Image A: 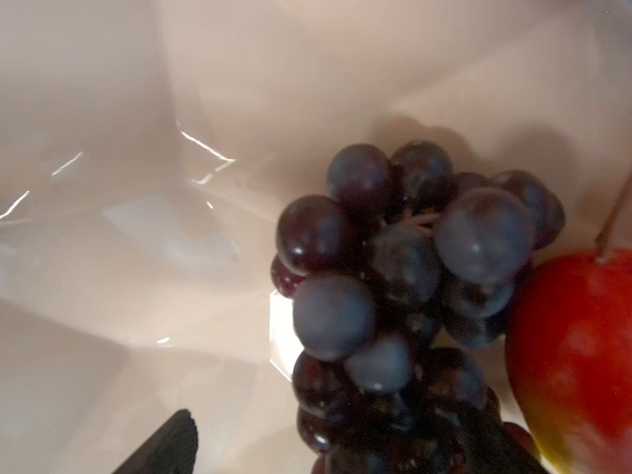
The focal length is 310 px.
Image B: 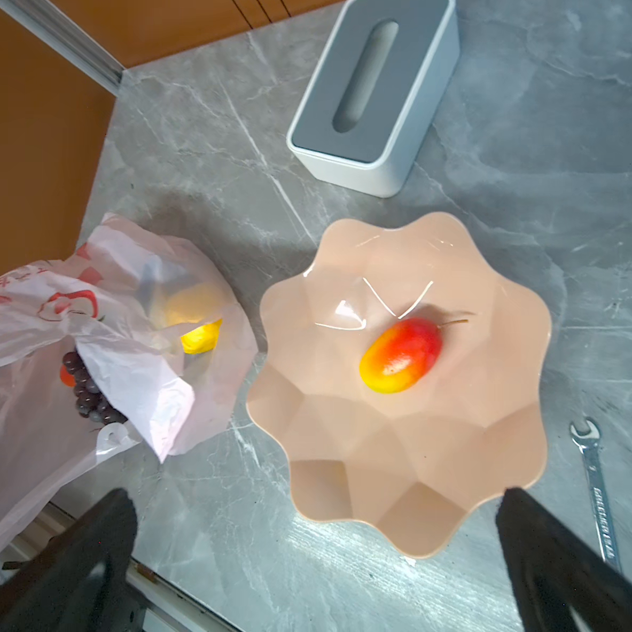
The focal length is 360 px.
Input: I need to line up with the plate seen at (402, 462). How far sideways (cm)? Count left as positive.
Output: -6.8
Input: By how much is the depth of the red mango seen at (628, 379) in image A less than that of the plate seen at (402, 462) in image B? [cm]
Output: 23.8
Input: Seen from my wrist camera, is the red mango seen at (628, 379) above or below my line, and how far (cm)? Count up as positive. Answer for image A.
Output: 3.0
